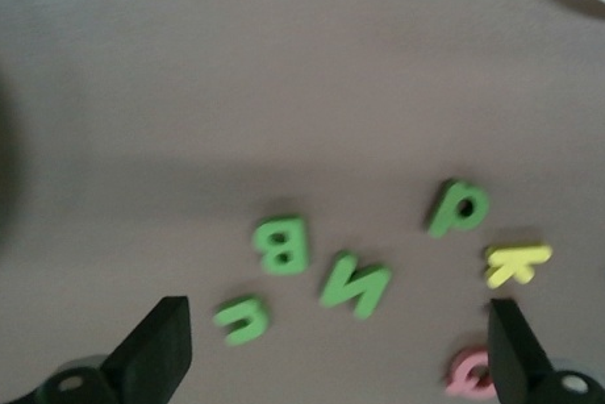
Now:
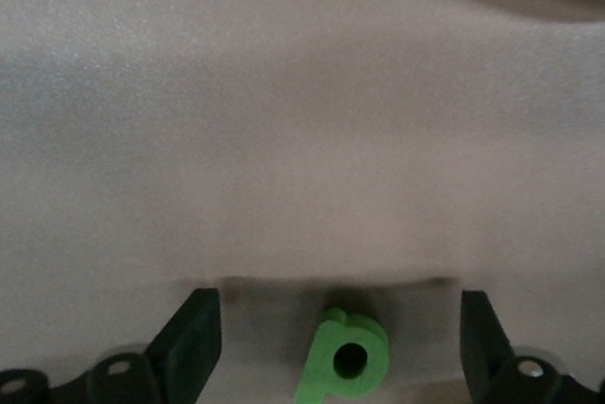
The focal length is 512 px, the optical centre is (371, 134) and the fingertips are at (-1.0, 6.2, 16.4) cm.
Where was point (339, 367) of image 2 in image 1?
[459, 212]
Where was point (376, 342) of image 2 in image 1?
[481, 199]
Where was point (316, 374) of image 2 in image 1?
[445, 215]
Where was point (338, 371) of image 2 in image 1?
[458, 214]
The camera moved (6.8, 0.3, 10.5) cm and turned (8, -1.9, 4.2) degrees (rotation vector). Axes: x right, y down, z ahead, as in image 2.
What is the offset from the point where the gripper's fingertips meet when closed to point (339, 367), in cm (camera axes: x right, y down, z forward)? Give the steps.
Match in image 1: (459, 212)
Lens distortion: small
Corrected for the turn = (459, 212) rotated by (-8, 1.9, -4.2) degrees = (488, 280)
Disparity in x = 488 − 339 = 149 px
Pixels from centre = 488 − 371 = 117 px
Depth = (focal length × move right − pixels from centre × move ahead) ÷ disparity = (512 × 6.8 − 117 × 10.5) ÷ 149 = (3481.6 − 1228.5) ÷ 149 = 2253.1 ÷ 149 = 15.1 cm
Right of the camera = (x − centre x) × depth ÷ focal length = (339 − 371) × 15.1 ÷ 512 = -0.9 cm
Down from the camera = (y − centre y) × depth ÷ focal length = (367 − 134) × 15.1 ÷ 512 = 6.9 cm
Offset = (right, down, depth) − fingertips = (-0.9, 6.9, 15.1) − (-1.0, 6.2, 16.4) = (0.1, 0.7, -1.3) cm
Between the fingers? yes
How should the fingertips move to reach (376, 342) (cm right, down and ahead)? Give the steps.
Match in image 1: (481, 199)
Lens distortion: small
Corrected for the turn = (481, 199) rotated by (-8, 1.9, -4.2) degrees = (509, 265)
Disparity in x = 509 − 376 = 133 px
Pixels from centre = 509 − 371 = 138 px
Depth = (focal length × move right − pixels from centre × move ahead) ÷ disparity = (512 × 6.8 − 138 × 10.5) ÷ 133 = (3481.6 − 1449) ÷ 133 = 2032.6 ÷ 133 = 15.3 cm
Right of the camera = (x − centre x) × depth ÷ focal length = (376 − 371) × 15.3 ÷ 512 = 0.1 cm
Down from the camera = (y − centre y) × depth ÷ focal length = (342 − 134) × 15.3 ÷ 512 = 6.2 cm
Offset = (right, down, depth) − fingertips = (0.1, 6.2, 15.3) − (-1.0, 6.2, 16.4) = (1.1, 0.0, -1.1) cm
Between the fingers? yes
